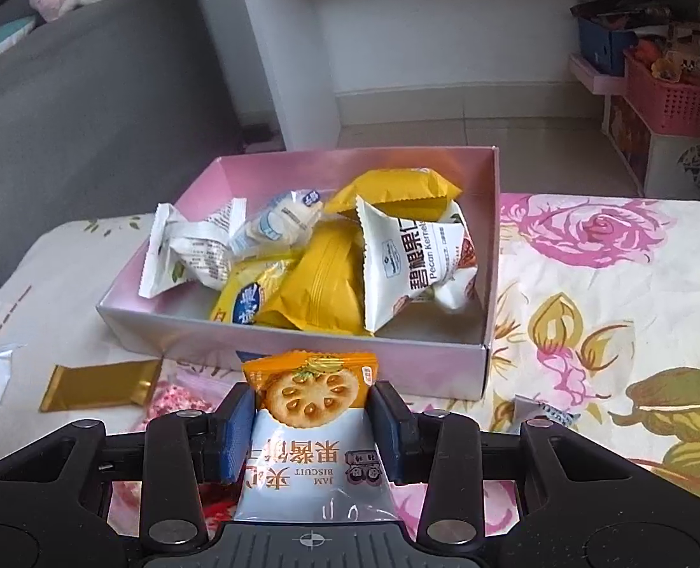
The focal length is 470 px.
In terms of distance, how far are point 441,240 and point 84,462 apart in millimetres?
217

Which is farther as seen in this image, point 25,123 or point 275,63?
point 275,63

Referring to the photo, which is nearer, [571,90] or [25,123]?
[25,123]

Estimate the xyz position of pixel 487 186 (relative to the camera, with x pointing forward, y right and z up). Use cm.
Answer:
(35.3, 10.7, 7.5)

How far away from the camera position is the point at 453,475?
0.072 meters

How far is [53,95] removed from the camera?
1.836ft

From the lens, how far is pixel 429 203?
0.275m

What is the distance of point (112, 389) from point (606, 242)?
0.364m

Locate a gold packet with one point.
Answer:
(100, 387)

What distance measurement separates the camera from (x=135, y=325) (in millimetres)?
288

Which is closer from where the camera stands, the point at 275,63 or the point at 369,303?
the point at 369,303

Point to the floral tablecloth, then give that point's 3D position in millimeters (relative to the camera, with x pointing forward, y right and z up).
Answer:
[631,297], at (274, 186, -10)

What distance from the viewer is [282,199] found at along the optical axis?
14.21 inches

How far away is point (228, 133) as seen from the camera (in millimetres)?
1113

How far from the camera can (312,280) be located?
0.877 feet

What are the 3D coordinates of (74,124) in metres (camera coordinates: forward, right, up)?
(0.615, -0.421, 0.247)

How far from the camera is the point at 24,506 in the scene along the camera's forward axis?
0.167 ft

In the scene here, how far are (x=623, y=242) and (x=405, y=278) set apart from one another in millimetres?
185

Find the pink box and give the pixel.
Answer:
(300, 345)

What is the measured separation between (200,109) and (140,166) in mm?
267
